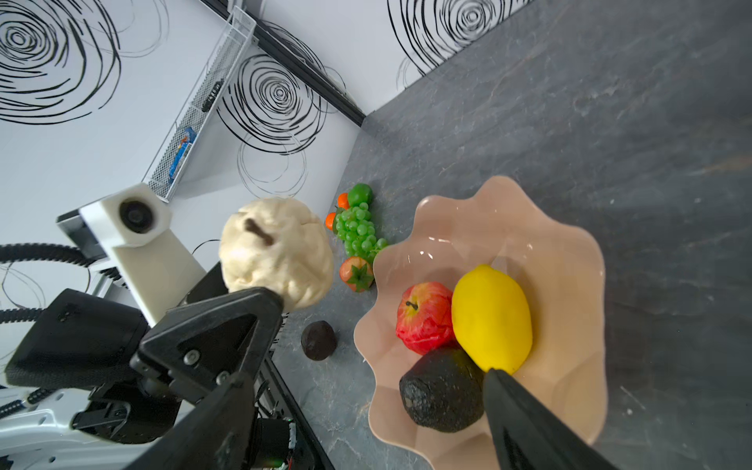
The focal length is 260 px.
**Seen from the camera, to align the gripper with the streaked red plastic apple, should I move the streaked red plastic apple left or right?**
left

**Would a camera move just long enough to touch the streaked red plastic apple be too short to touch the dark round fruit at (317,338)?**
yes

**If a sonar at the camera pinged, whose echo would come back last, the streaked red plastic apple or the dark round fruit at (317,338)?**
the dark round fruit

